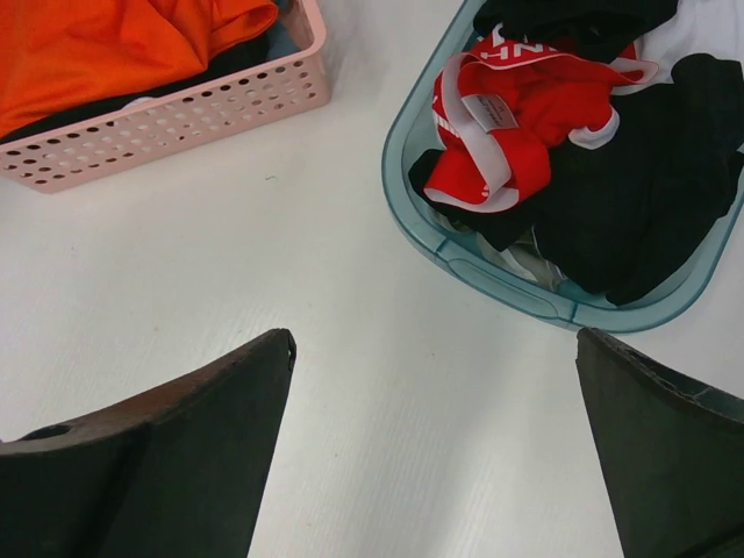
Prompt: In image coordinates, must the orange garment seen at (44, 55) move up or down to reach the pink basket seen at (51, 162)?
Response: Down.

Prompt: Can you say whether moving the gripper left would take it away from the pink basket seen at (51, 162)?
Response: No.

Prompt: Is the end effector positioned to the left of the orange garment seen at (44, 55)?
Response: No.

